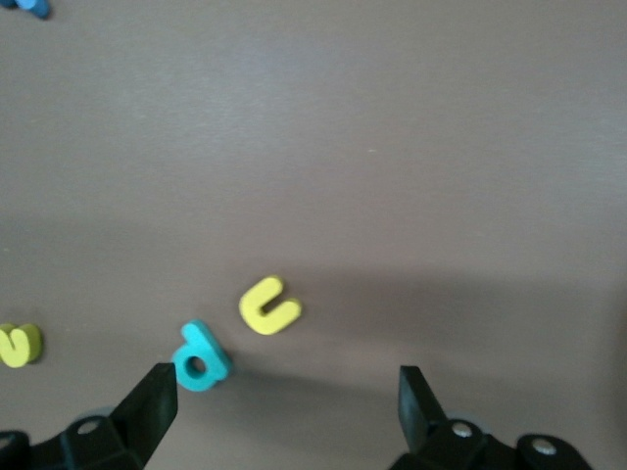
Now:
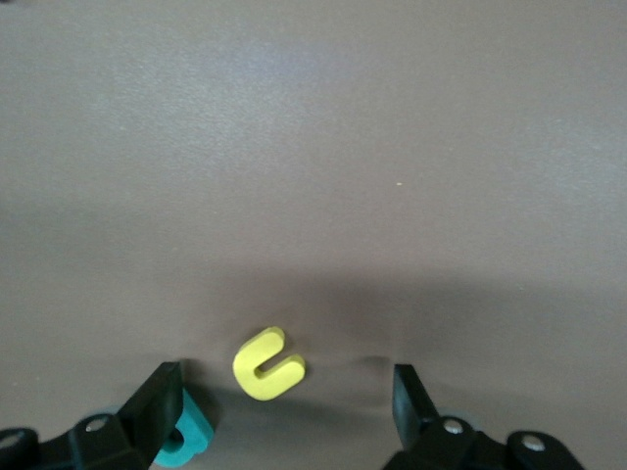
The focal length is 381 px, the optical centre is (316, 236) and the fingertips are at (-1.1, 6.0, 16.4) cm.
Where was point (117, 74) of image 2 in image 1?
[136, 73]
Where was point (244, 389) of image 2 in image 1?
[250, 325]
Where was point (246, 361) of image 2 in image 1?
[251, 303]
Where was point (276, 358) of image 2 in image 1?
[276, 301]
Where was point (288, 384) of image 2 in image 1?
[287, 320]
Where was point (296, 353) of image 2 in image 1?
[293, 297]
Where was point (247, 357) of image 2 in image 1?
[251, 300]
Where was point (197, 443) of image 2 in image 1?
[217, 371]
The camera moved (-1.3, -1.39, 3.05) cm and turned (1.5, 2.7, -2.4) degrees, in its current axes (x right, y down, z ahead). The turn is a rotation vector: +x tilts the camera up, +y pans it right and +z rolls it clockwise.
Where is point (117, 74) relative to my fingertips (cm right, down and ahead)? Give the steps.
In image 1: (136, 73)
Lens distortion: small
Without the rotation = (136, 73) rotated by (-1.5, -2.7, 2.4) degrees = (123, 73)
Parallax in x = 123 - 117 = 6 px, too small to triangulate
Estimated depth ≈ 14.5 cm
Right of the camera = (x - centre x) · depth / focal length = (117 - 316) · 14.5 / 381 = -7.6 cm
Down from the camera = (y - centre y) · depth / focal length = (74 - 236) · 14.5 / 381 = -6.2 cm
Offset = (right, down, depth) - fingertips = (-7.6, -6.2, 14.5) - (-1.1, 6.0, 16.4) = (-6.5, -12.2, -1.9) cm
Is that point where the fingertips would close? no
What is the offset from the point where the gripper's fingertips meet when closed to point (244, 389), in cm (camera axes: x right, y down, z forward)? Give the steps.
In image 1: (250, 325)
Lens distortion: small
Without the rotation = (250, 325) rotated by (-1.5, -2.7, 2.4) degrees = (227, 333)
Parallax in y = 333 - 389 = -56 px
Pixels from centre = 333 - 236 = 97 px
Depth = (focal length · move down - pixels from centre · move ahead) / parallax = (381 · (-1.39) - 97 · 3.05) / (-56) = (-529.59 - 295.85) / (-56) = -825.44 / (-56) = 14.7 cm
Right of the camera = (x - centre x) · depth / focal length = (244 - 316) · 14.7 / 381 = -2.8 cm
Down from the camera = (y - centre y) · depth / focal length = (389 - 236) · 14.7 / 381 = 5.9 cm
Offset = (right, down, depth) - fingertips = (-2.8, 5.9, 14.7) - (-1.1, 6.0, 16.4) = (-1.7, -0.1, -1.7) cm
Is that point where the fingertips would close? yes
